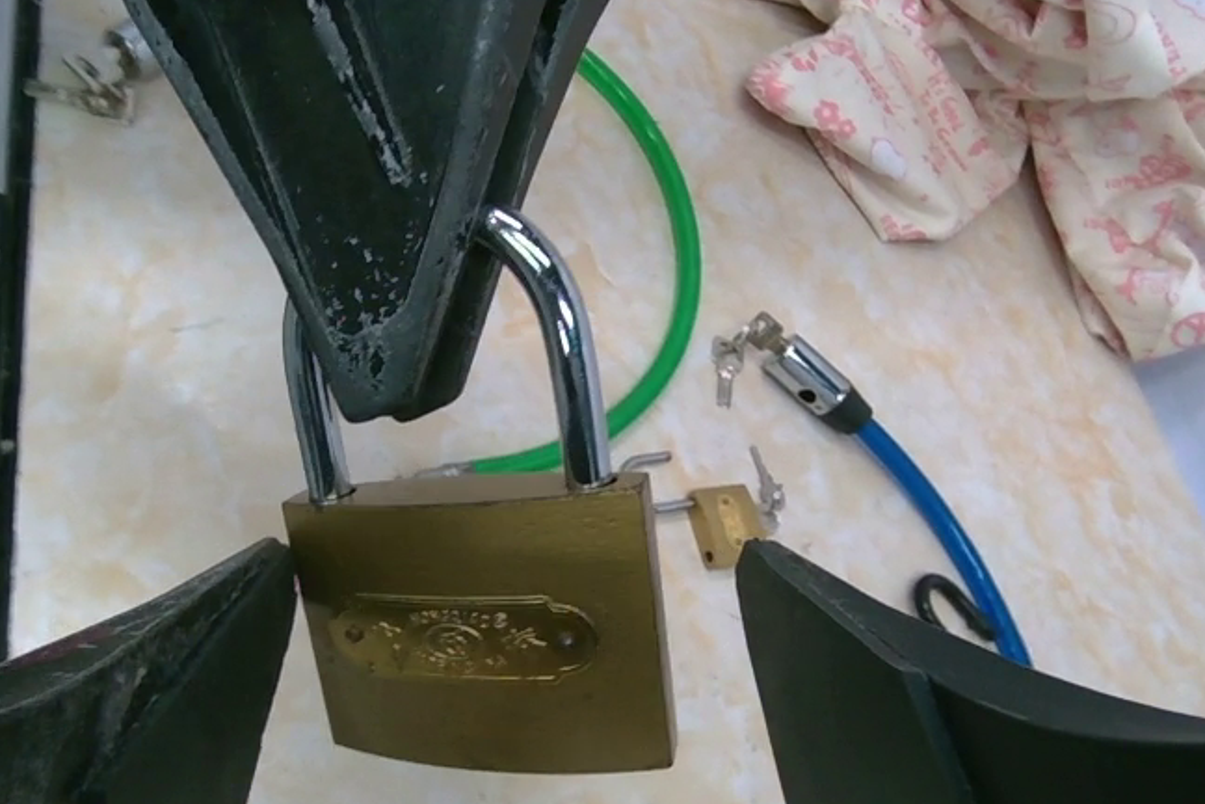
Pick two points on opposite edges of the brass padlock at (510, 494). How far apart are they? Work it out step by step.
Real span ≈ 6.2 cm
Endpoints: (285, 519), (648, 480)
Span in pixels = sqrt((648 - 285)^2 + (519 - 480)^2) = 365 px
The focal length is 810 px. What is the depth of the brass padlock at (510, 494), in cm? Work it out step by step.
Depth = focal length * real span / span in pixels = 810 * 6.2 / 365 = 13.8 cm
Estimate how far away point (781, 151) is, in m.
0.521
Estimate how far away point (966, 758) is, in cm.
7.4
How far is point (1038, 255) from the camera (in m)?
0.605
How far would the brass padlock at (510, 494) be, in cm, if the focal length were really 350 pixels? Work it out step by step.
Depth = focal length * real span / span in pixels = 350 * 6.2 / 365 = 5.9 cm
